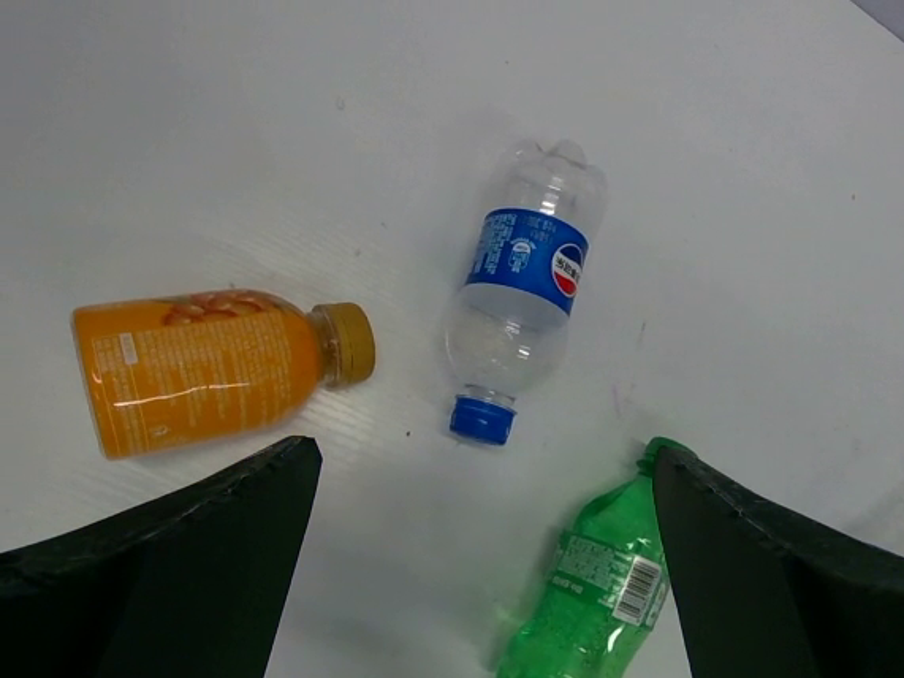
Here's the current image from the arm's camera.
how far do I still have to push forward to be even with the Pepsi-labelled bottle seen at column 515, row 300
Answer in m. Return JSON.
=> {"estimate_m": 0.140}
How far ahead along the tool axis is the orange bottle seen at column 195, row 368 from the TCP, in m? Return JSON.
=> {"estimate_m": 0.074}
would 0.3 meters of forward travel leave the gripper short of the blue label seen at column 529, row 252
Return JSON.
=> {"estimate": false}
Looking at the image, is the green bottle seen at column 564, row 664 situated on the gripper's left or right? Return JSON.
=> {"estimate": "right"}
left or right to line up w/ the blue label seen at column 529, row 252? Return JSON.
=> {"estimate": "right"}
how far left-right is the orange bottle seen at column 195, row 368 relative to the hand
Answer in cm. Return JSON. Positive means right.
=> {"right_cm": -11.4}
